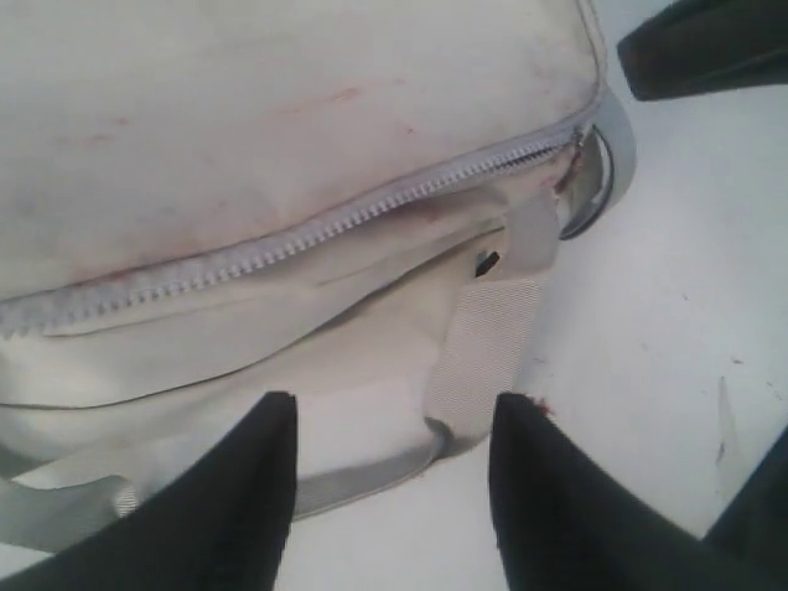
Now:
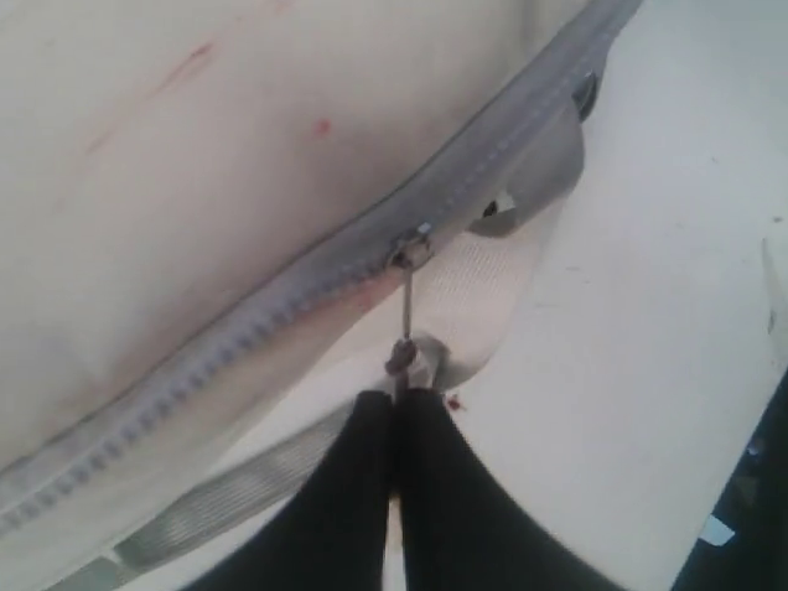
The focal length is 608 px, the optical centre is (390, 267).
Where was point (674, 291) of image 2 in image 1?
[633, 402]
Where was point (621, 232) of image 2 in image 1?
[591, 339]
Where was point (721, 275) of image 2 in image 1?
[678, 398]
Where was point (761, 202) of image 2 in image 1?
[722, 344]
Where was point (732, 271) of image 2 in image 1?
[689, 398]
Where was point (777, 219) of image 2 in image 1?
[736, 362]
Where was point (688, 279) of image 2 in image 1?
[646, 394]
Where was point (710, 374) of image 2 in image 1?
[657, 487]
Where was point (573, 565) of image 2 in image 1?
on the gripper
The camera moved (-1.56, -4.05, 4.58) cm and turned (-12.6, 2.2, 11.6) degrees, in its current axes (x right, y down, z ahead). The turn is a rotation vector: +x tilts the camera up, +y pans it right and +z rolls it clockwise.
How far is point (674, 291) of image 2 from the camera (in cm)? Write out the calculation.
Match in image 1: (633, 402)
Lens distortion: small
Corrected for the turn = (633, 402) rotated by (12.6, -2.2, -11.6) degrees = (611, 219)
Disparity in y = 219 - 291 = -72 px
Pixels from centre = 219 - 267 = -48 px
Depth = (focal length * move down - pixels from centre * move ahead) / disparity = (608 * (-4.05) - (-48) * 4.58) / (-72) = (-2462.4 - (-219.84)) / (-72) = -2242.56 / (-72) = 31.1 cm
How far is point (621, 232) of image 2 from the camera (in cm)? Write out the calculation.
Match in image 1: (591, 339)
Lens distortion: small
Corrected for the turn = (591, 339) rotated by (12.6, -2.2, -11.6) degrees = (563, 166)
Disparity in y = 166 - 232 = -66 px
Pixels from centre = 166 - 267 = -101 px
Depth = (focal length * move down - pixels from centre * move ahead) / disparity = (608 * (-4.05) - (-101) * 4.58) / (-66) = (-2462.4 - (-462.58)) / (-66) = -1999.82 / (-66) = 30.3 cm
